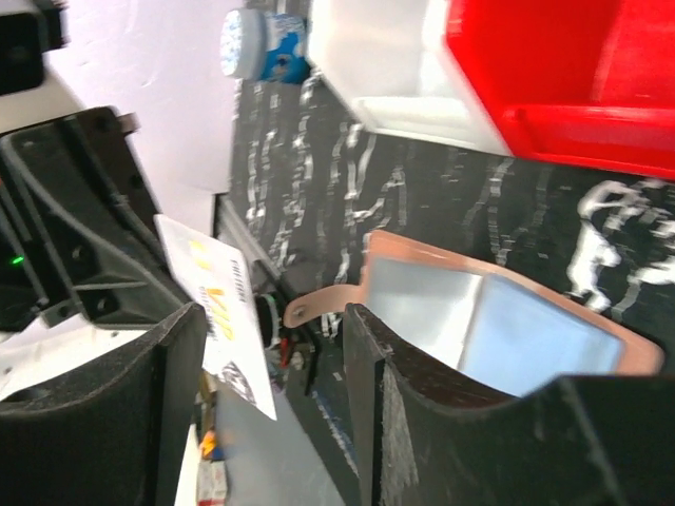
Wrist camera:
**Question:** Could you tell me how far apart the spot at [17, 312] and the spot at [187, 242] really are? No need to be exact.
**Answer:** approx. 0.22 metres

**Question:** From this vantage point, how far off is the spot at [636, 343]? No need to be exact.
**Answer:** approx. 0.19 metres

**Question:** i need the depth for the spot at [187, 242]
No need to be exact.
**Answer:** approx. 0.17 metres

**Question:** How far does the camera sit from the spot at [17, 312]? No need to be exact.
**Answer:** approx. 0.30 metres

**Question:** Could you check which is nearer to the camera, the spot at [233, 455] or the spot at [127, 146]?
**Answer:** the spot at [127, 146]

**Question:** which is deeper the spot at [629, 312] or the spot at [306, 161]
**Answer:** the spot at [306, 161]

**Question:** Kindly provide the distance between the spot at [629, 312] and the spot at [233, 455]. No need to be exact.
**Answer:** approx. 0.72 metres

